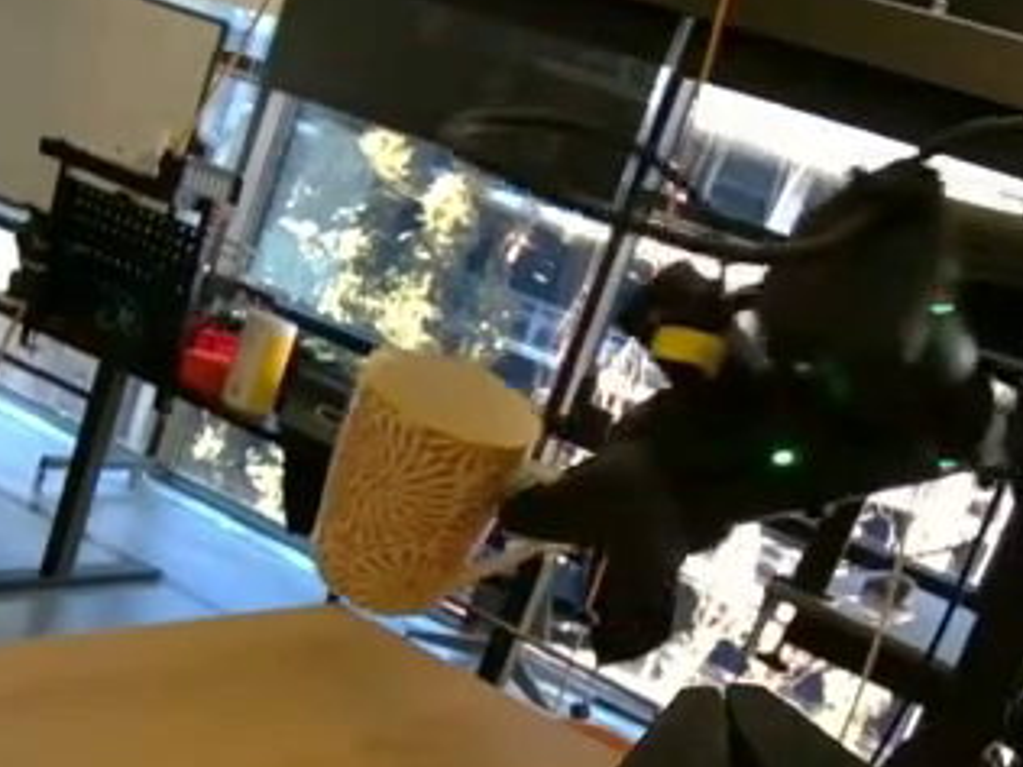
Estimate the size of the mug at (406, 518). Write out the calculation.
Actual size ≈ 12.3 cm
Opposite edges: (371, 611), (465, 363)
Apparent size = √((465 − 371)² + (611 − 363)²) = 265 px
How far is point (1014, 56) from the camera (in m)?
2.760
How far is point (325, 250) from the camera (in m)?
3.638
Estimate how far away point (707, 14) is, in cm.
307.9
